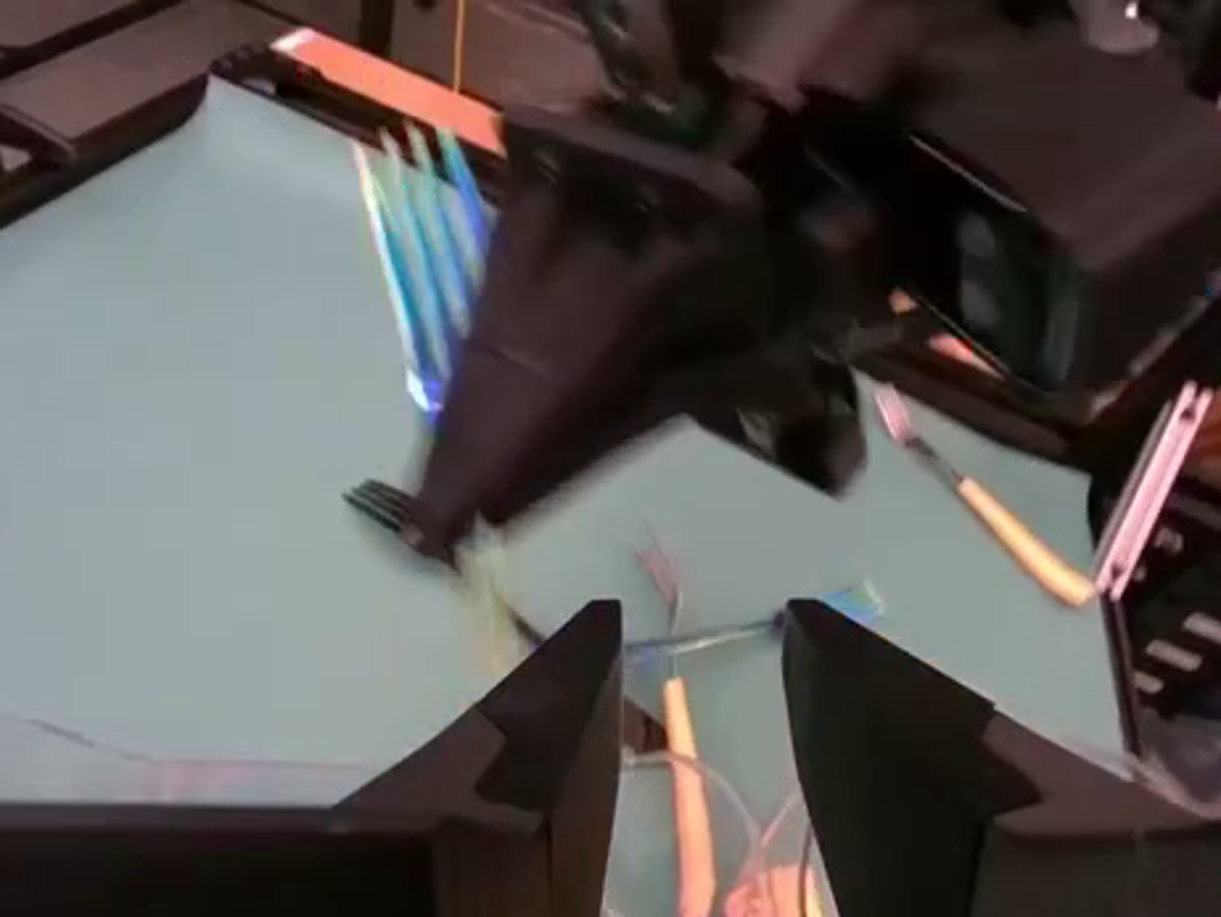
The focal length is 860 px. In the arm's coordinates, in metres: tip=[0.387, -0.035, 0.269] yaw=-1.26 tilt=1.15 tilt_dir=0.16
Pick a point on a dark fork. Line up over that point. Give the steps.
Dark fork: at (376, 498)
Spot straight below the gripper: below the image
Error right in the image ≈ -0.059 m
Error up in the image ≈ 0.246 m
Image right, in the arm's axes = (cos(yaw), sin(yaw)) = (cos(-1.26), sin(-1.26)) = (0.306, -0.952)
Image up, in the arm's axes = (-sin(yaw), cos(yaw)) = (0.952, 0.306)
Move = error right × image right + error up × image up = -0.059 × (0.306, -0.952) + 0.246 × (0.952, 0.306) = (0.216, 0.131) m
Target = tip + move = (0.387, -0.035) + (0.216, 0.131) = (0.603, 0.096) m
Length of the move = √(0.216² + 0.131²) = 0.253 m
Lined up to begin with (within 0.02 m)? 0.253 ≥ 0.02, so no
